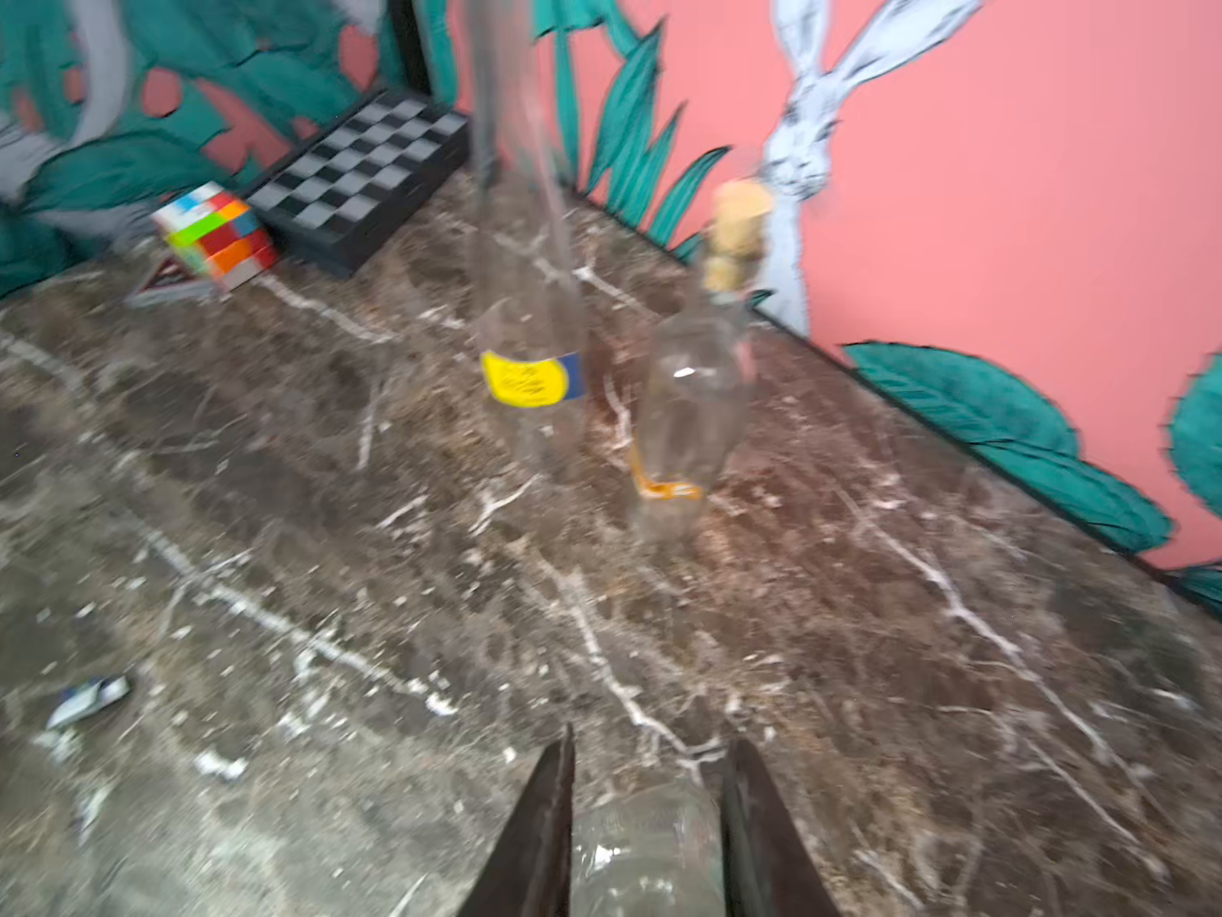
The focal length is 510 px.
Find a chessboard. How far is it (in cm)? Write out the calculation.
Location: (331, 202)
Endpoints: (322, 130), (407, 217)
Size in the image = sqrt((407 - 322)**2 + (217 - 130)**2) = 122 px
Actual size ~ 13.5 cm
Distance = focal length * actual size / size in the image = 510 * 13.5 / 122 = 56.4 cm
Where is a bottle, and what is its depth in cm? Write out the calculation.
Location: (703, 371)
Endpoints: (650, 349), (754, 374)
Size in the image = sqrt((754 - 650)**2 + (374 - 349)**2) = 107 px
Actual size ~ 5.6 cm
Distance = focal length * actual size / size in the image = 510 * 5.6 / 107 = 26.7 cm
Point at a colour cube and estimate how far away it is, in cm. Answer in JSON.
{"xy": [214, 231], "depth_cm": 46.3}
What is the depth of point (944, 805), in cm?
35.7
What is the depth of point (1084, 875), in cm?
34.6
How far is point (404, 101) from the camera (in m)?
0.61
